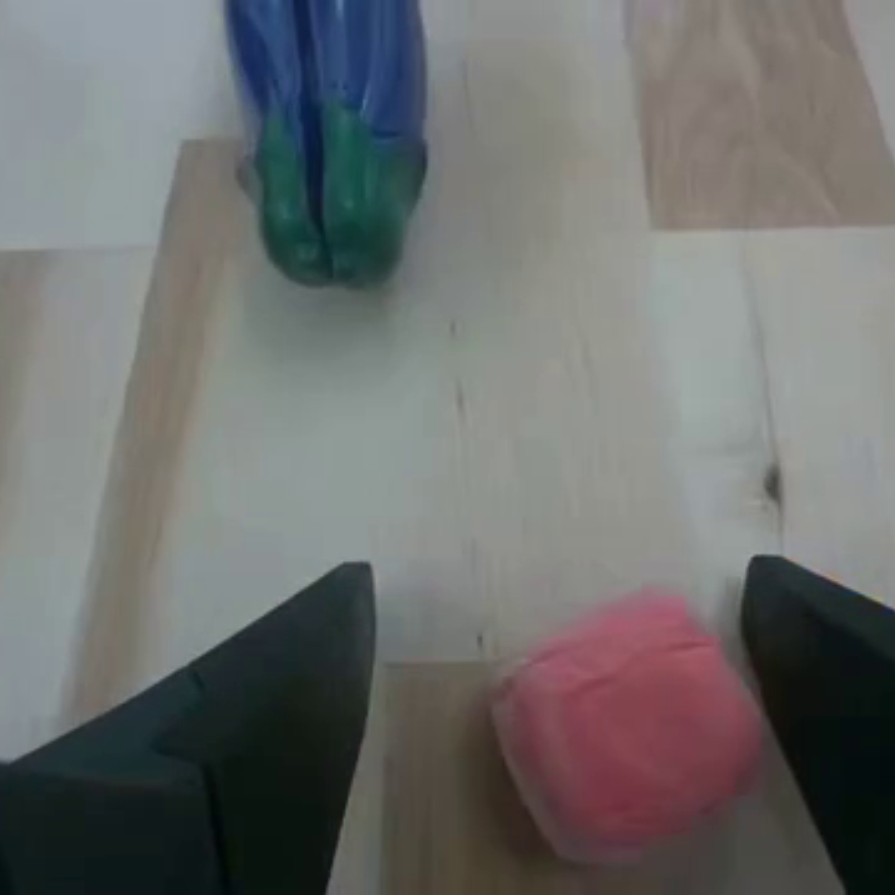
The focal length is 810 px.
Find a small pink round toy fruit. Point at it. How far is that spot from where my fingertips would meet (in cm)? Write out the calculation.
Where the fingertips would meet: at (565, 589), depth ≈ 10.9 cm
Small pink round toy fruit: at (627, 722), depth ≈ 8.3 cm
Forward = object depth − fingertip depth = 8.3 − 10.9 = -2.6 cm
Right of the fingertips ≈ 0.4 cm
Down from the fingertips ≈ 0.9 cm
Total distance = √(forward² + right² + down²) = √((-2.6)² + 0.4² + 0.9²) = 2.8 cm
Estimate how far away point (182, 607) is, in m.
0.113
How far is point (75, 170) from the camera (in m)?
0.151
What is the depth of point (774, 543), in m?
0.115
